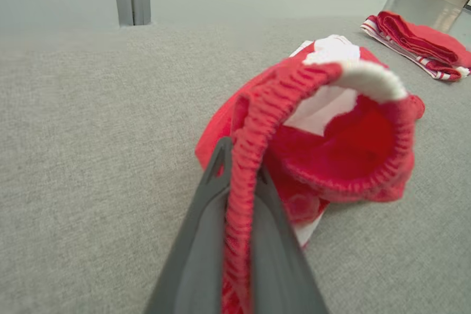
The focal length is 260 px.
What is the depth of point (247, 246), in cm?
6.8
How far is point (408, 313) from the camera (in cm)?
14.1
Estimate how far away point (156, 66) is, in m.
0.257
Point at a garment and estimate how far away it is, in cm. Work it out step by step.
Position in the image: (425, 45)
Opposite edges: (378, 14), (468, 74)
Apparent size = sqrt((468 - 378)^2 + (74 - 14)^2) = 108 px
True size ≈ 16.2 cm
Depth = focal length * true size / apparent size = 260 * 16.2 / 108 = 39.0 cm
